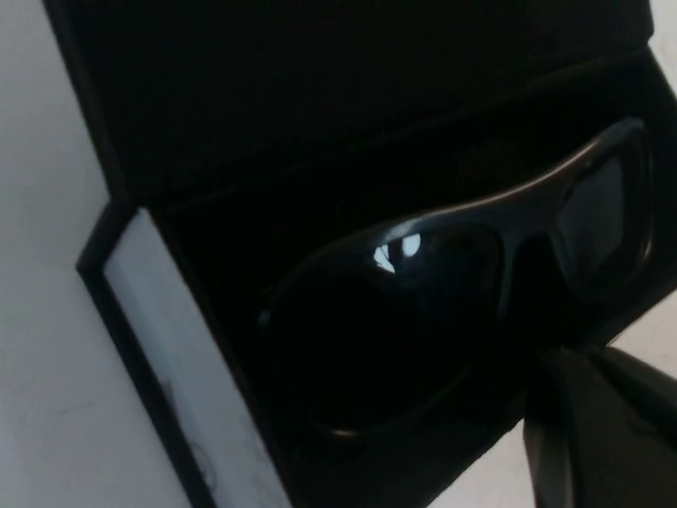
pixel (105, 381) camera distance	5.1 in
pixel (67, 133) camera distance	5.6 in
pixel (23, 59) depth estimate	5.7 in
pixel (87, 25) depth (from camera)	3.6 in
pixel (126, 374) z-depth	5.2 in
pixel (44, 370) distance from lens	4.9 in
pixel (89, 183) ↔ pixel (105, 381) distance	1.7 in
